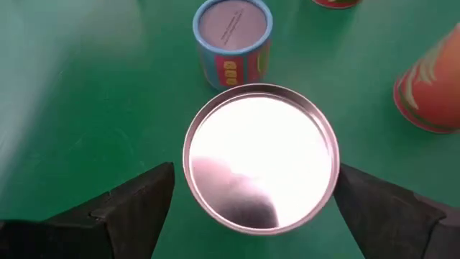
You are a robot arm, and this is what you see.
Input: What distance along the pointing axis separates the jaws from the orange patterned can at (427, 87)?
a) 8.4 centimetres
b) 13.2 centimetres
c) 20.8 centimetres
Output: a
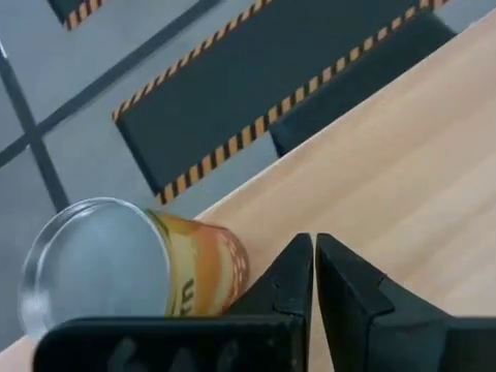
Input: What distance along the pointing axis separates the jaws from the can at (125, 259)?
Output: 1.0 centimetres.
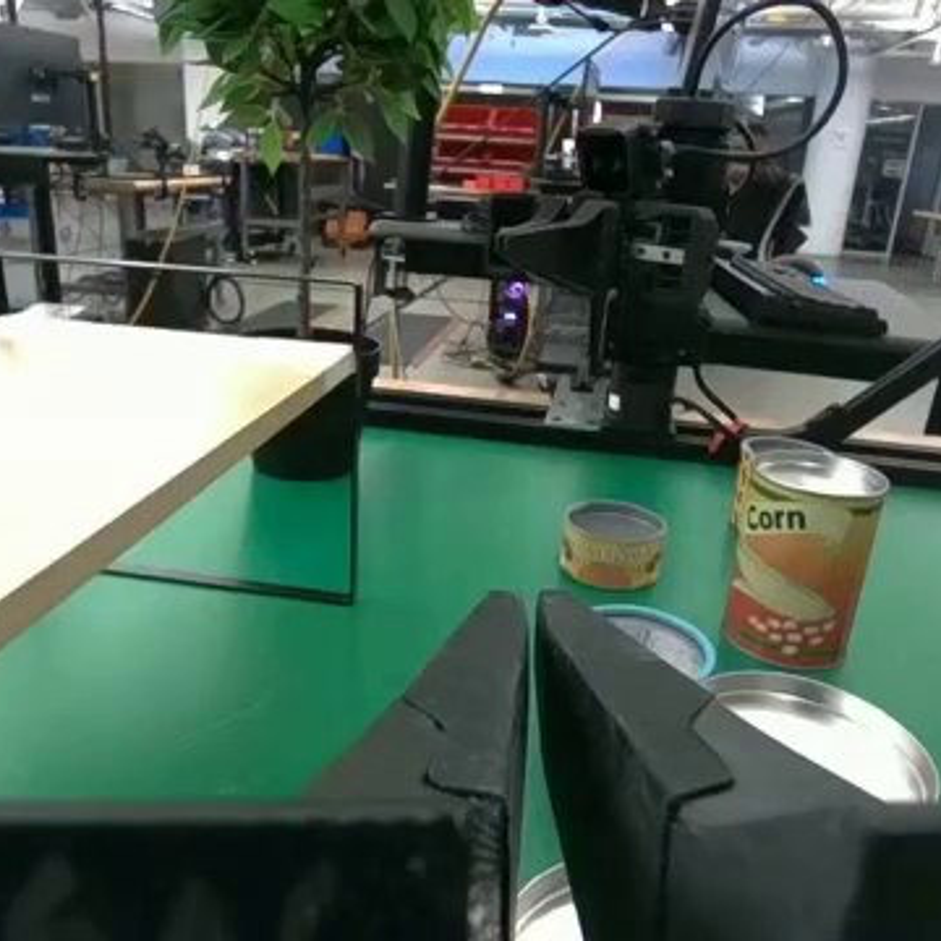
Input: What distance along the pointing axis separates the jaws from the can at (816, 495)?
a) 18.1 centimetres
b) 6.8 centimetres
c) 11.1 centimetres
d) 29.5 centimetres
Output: d
